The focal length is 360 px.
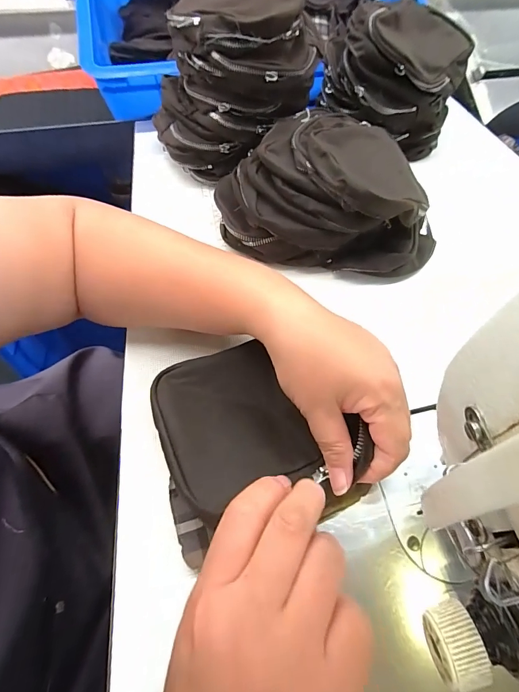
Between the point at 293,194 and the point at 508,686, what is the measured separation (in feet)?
1.15

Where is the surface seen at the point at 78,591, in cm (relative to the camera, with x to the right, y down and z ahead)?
(-15.9, 21.2, 37.5)

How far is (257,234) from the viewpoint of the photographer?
340mm

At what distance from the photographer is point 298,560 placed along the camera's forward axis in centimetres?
18.1

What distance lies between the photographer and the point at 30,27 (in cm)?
65.8

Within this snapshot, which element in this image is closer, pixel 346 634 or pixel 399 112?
pixel 346 634

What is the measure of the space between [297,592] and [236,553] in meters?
0.03

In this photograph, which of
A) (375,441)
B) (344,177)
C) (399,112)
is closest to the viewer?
(375,441)

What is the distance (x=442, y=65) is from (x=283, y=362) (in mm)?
436

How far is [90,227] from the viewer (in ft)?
0.93

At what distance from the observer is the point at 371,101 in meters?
0.39

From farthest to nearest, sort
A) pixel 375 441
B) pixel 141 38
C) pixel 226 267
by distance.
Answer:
pixel 141 38 → pixel 226 267 → pixel 375 441

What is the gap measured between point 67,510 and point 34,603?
0.400 feet

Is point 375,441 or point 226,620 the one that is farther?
point 375,441

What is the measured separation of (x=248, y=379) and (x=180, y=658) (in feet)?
0.49

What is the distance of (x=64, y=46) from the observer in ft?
2.12

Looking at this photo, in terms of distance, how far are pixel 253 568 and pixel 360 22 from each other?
0.54m

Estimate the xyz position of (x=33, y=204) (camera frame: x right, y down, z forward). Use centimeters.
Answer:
(-17.7, -11.5, 28.1)

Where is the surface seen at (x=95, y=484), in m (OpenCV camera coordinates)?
(-0.169, 0.138, 0.421)

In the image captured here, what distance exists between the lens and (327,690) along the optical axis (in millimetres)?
164

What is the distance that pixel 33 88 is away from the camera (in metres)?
0.62

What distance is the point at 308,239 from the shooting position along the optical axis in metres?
0.33

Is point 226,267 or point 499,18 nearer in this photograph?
point 226,267
